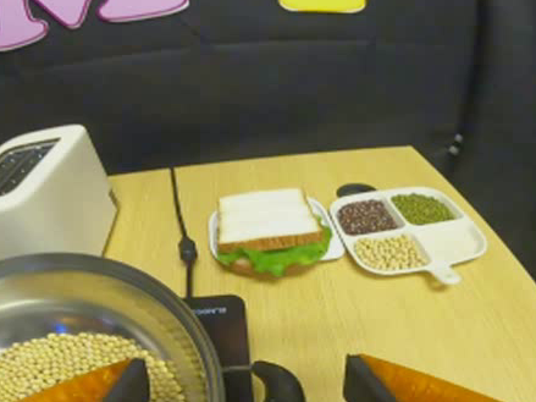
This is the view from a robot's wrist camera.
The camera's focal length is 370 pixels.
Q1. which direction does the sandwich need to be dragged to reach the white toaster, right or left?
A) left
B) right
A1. A

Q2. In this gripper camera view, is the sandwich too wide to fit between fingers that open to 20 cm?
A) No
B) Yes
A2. A

